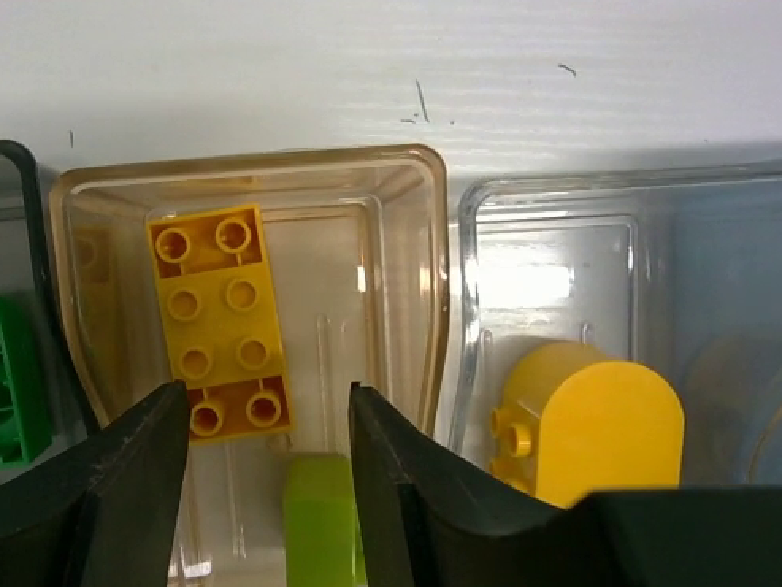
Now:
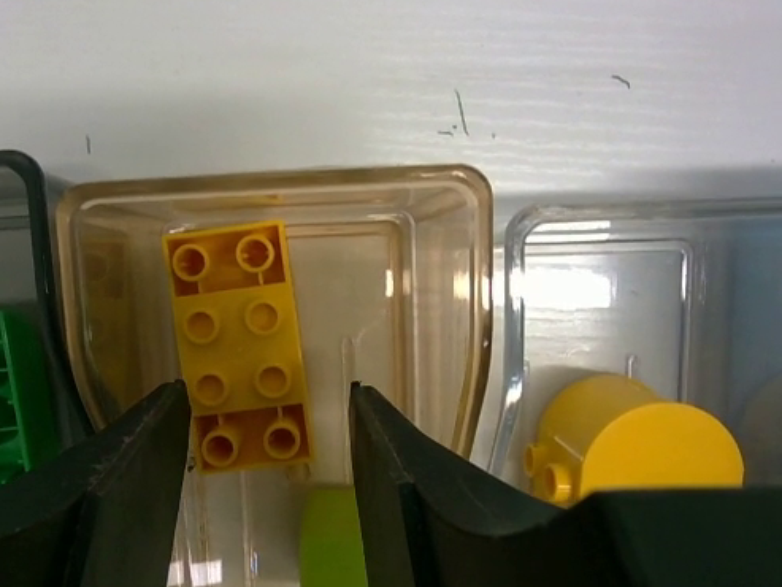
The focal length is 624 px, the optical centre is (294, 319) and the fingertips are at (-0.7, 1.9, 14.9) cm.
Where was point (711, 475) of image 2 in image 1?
[659, 431]
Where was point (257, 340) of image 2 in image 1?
[237, 316]
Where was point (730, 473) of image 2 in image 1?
[675, 429]
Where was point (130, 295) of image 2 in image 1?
[117, 280]
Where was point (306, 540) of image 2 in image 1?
[289, 506]
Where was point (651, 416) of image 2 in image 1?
[602, 376]
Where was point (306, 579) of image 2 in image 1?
[291, 545]
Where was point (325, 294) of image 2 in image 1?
[299, 273]
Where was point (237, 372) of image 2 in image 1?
[219, 346]
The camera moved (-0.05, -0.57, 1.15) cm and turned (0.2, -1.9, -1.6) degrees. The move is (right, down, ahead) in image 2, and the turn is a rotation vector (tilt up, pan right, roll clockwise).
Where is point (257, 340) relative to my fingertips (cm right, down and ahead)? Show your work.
Same point in image 1: (237, 316)
Lens distortion: small
Without the rotation = (237, 316) rotated by (-0.2, 1.9, 1.6) degrees = (258, 317)
Shift in y = 317 - 340 = -23 px
Pixels from centre = 317 - 319 = -2 px
Depth = (focal length × move down - pixels from centre × move ahead) / shift = (624 × (-0.57) - (-2) × 1.15) / (-23) = (-355.68 - (-2.3)) / (-23) = -353.38 / (-23) = 15.4 cm
Right of the camera = (x - centre x) × depth / focal length = (257 - 294) × 15.4 / 624 = -0.9 cm
Down from the camera = (y - centre y) × depth / focal length = (340 - 319) × 15.4 / 624 = 0.5 cm
Offset = (right, down, depth) - fingertips = (-0.9, 0.5, 15.4) - (-0.7, 1.9, 14.9) = (-0.2, -1.4, 0.5) cm
If I closed now, would that point be between the fingertips? maybe
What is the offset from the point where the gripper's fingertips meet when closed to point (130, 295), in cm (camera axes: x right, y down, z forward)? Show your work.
Same point in image 1: (117, 280)
Lens distortion: small
Without the rotation = (117, 280) rotated by (-0.2, 1.9, 1.6) degrees = (140, 278)
Shift in y = 278 - 295 = -17 px
Pixels from centre = 278 - 319 = -41 px
Depth = (focal length × move down - pixels from centre × move ahead) / shift = (624 × (-0.57) - (-41) × 1.15) / (-17) = (-355.68 - (-47.15)) / (-17) = -308.53 / (-17) = 18.1 cm
Right of the camera = (x - centre x) × depth / focal length = (130 - 294) × 18.1 / 624 = -4.8 cm
Down from the camera = (y - centre y) × depth / focal length = (295 - 319) × 18.1 / 624 = -0.7 cm
Offset = (right, down, depth) - fingertips = (-4.8, -0.7, 18.1) - (-0.7, 1.9, 14.9) = (-4.1, -2.6, 3.2) cm
If I closed now, would that point be between the fingertips? no
